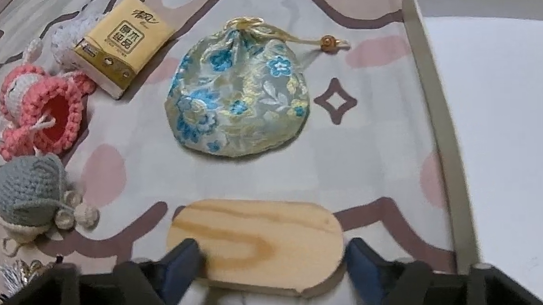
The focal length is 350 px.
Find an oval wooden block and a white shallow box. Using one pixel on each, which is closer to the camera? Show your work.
Oval wooden block: pixel (259, 247), depth: about 15.0 cm
White shallow box: pixel (531, 62), depth: about 20.0 cm
Comparison: 15.0 < 20.0
Closer: oval wooden block
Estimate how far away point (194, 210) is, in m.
0.174
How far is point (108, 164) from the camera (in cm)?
22.2
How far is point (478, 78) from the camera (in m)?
0.202
